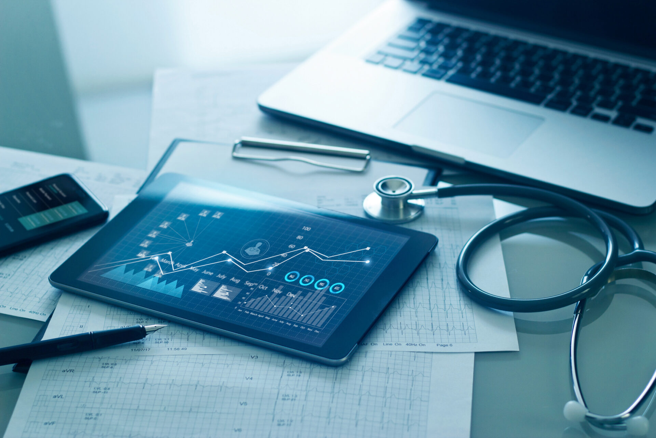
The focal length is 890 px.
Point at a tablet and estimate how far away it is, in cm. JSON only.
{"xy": [246, 265], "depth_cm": 62.4}
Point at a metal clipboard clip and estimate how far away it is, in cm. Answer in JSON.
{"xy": [300, 148], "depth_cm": 74.8}
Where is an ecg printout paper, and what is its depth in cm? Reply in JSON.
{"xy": [440, 285], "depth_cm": 62.0}
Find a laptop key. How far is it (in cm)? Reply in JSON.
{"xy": [494, 89], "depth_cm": 77.5}
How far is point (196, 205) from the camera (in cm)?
68.1
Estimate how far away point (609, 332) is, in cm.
58.9
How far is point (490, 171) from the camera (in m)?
0.702
